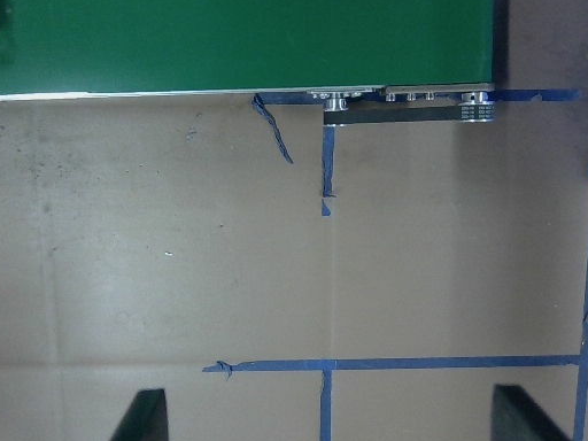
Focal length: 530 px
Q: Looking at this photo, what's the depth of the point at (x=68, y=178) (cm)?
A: 45.7 cm
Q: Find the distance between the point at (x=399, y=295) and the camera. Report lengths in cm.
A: 48.2 cm
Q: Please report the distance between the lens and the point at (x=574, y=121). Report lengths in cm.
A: 45.9 cm
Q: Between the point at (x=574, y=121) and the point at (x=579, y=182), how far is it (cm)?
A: 5.3 cm
